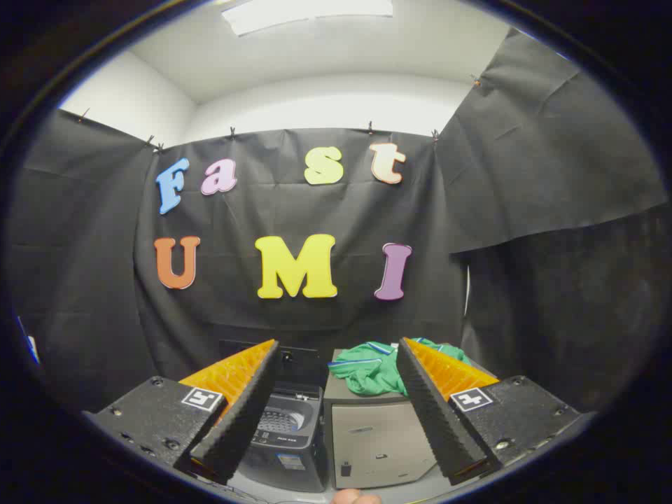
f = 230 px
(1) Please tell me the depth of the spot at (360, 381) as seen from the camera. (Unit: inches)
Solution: 15.7 inches
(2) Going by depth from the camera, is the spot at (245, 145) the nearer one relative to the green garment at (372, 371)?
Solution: no
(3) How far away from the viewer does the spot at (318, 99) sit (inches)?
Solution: 45.1 inches
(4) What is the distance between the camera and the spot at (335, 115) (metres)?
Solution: 1.115 metres
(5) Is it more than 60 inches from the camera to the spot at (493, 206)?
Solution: no
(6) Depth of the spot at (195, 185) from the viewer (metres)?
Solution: 1.016 metres
